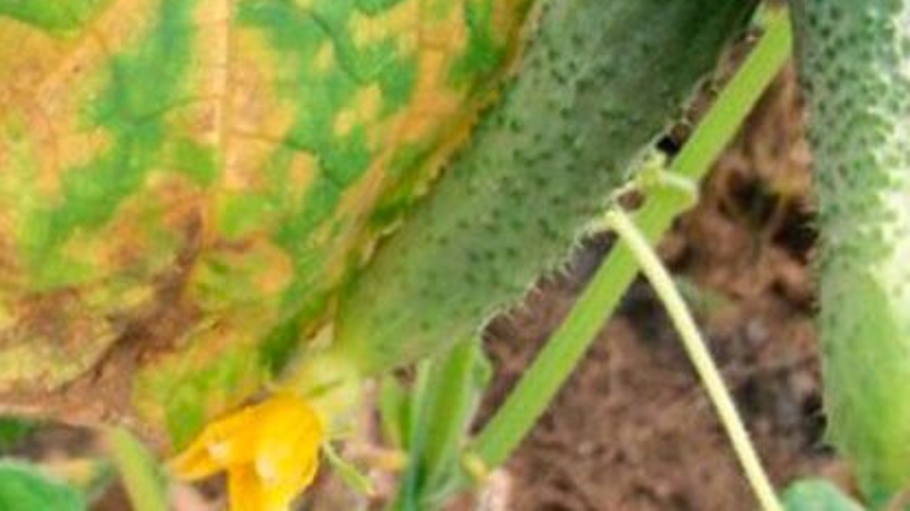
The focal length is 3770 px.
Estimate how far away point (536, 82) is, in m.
0.598
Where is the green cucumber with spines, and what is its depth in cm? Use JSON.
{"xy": [579, 97], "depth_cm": 59.3}
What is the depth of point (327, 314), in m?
0.626
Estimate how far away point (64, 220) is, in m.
0.577
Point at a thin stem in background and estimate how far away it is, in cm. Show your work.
Position in the image: (621, 262)
Edges: (481, 472), (788, 20)
Span in pixels = √((788 - 481)² + (472 - 20)²) = 546 px
Real span ≈ 10.9 cm
Distance = focal length · real span / span in pixels = 3770 · 10.9 / 546 = 75.3 cm
